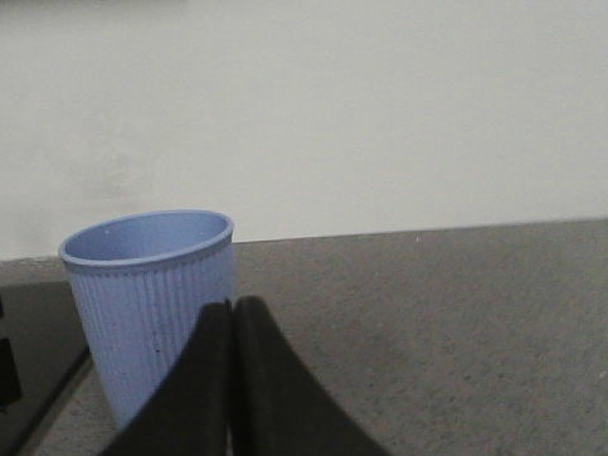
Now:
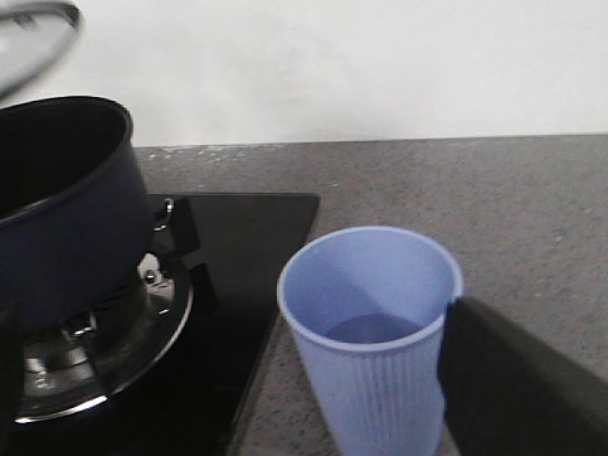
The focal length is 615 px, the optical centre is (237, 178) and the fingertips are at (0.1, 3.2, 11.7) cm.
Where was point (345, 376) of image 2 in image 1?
[121, 307]
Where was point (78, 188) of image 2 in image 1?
out of view
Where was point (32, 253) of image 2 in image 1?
out of view
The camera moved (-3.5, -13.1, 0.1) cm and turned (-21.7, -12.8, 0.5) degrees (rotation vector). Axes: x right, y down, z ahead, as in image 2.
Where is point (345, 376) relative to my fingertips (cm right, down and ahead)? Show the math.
Same point in image 1: (121, 307)
Lens distortion: small
Corrected for the turn = (121, 307) rotated by (21.7, 12.8, -0.5) degrees = (262, 70)
Disparity in y = 70 - 376 = -306 px
Pixels from centre = 70 - 178 = -108 px
Depth = (focal length * move down - pixels from centre * move ahead) / disparity = (615 * (-13.1) - (-108) * 0.1) / (-306) = (-8056.5 - (-10.8)) / (-306) = -8045.7 / (-306) = 26.3 cm
Right of the camera = (x - centre x) * depth / focal length = (345 - 237) * 26.3 / 615 = 4.6 cm
Down from the camera = (y - centre y) * depth / focal length = (376 - 178) * 26.3 / 615 = 8.5 cm
Offset = (right, down, depth) - fingertips = (4.6, 8.5, 26.3) - (0.1, 3.2, 11.7) = (4.5, 5.3, 14.6) cm
Is that point where the fingertips would close? no
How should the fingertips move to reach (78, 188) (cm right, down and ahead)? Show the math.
Same point in image 1: out of view, so can't triangulate
Depth ~ 33.4 cm
Right of the camera = (x - centre x) * depth / focal length = (78 - 237) * 33.4 / 615 = -8.6 cm
Down from the camera = (y - centre y) * depth / focal length = (188 - 178) * 33.4 / 615 = 0.5 cm
Offset = (right, down, depth) - fingertips = (-8.6, 0.5, 33.4) - (0.1, 3.2, 11.7) = (-8.7, -2.7, 21.7) cm
Is that point where the fingertips would close? no
